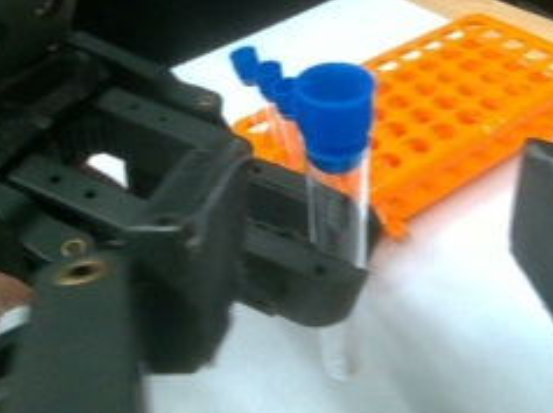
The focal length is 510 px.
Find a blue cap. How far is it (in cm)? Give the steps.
Position in the image: (337, 85)
Opposite edges: (328, 171), (337, 64)
Span in the image = √((337 - 328)² + (171 - 64)²) = 107 px
True span ≈ 2.2 cm
Distance = focal length × true span / span in the image = 510 × 2.2 / 107 = 10.5 cm
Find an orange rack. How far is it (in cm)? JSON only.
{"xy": [481, 85], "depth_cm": 35.5}
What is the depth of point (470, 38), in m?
0.409
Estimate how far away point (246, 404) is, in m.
0.258
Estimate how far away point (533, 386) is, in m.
0.246
